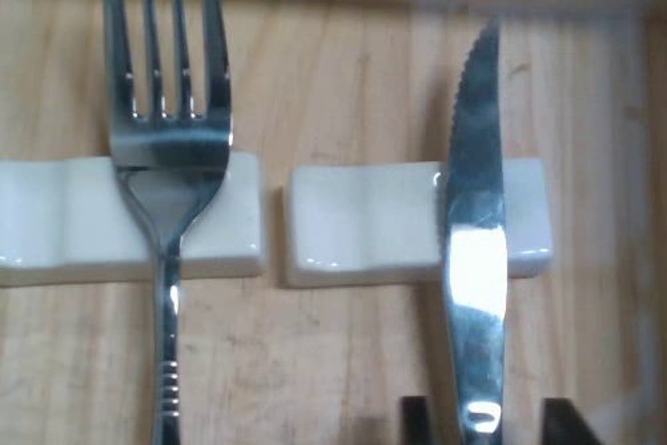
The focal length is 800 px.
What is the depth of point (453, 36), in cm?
26.2
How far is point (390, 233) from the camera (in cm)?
22.8
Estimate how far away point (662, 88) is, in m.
0.258
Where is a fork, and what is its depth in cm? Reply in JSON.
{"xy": [171, 157], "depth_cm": 22.0}
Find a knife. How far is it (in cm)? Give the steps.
Pixel: (471, 204)
Edges: (443, 285), (506, 283)
Apparent size = √((506 − 443)² + (285 − 283)²) = 63 px
Actual size ≈ 1.8 cm
Distance from the camera = focal length × actual size / apparent size = 800 × 1.8 / 63 = 22.9 cm
